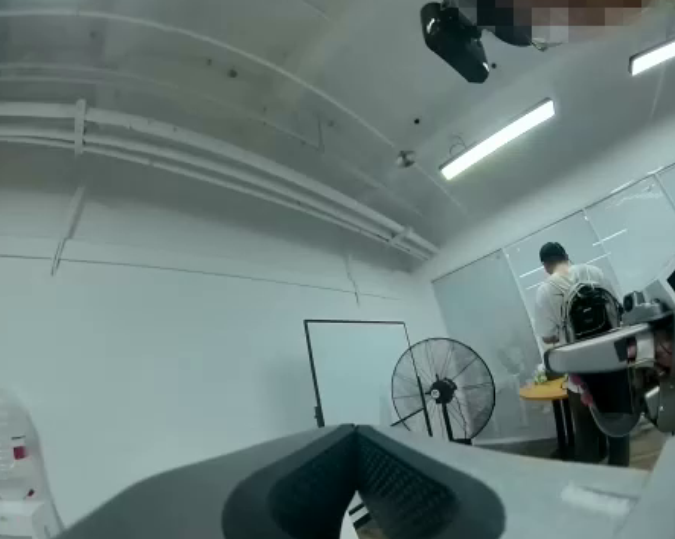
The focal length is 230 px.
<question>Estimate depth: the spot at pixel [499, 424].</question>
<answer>1.95 m.</answer>
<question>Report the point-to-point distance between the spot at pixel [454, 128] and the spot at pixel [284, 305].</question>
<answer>2.74 m.</answer>
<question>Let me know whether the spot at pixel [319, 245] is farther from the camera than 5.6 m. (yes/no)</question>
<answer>No.</answer>
